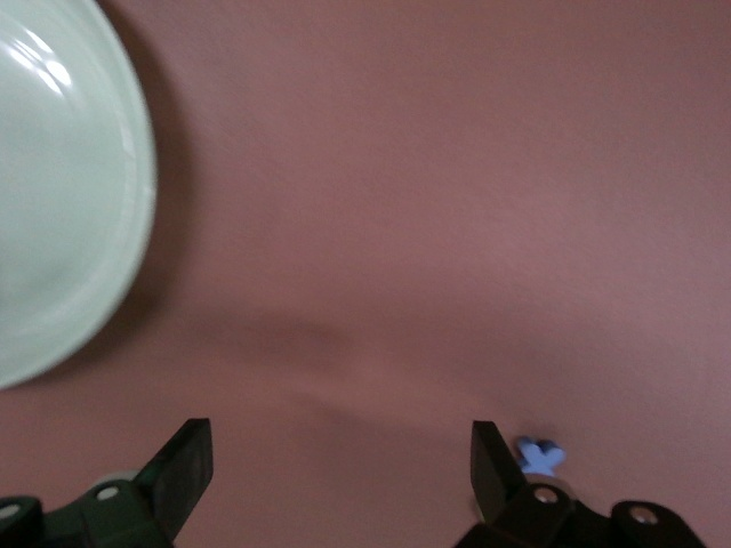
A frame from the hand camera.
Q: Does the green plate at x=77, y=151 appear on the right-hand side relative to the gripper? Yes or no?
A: no
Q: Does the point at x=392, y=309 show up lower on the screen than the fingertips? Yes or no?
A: no
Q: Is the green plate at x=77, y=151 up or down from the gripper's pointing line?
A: up
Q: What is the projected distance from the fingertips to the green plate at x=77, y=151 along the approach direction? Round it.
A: approximately 0.04 metres
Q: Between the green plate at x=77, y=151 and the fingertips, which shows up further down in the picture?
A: the fingertips
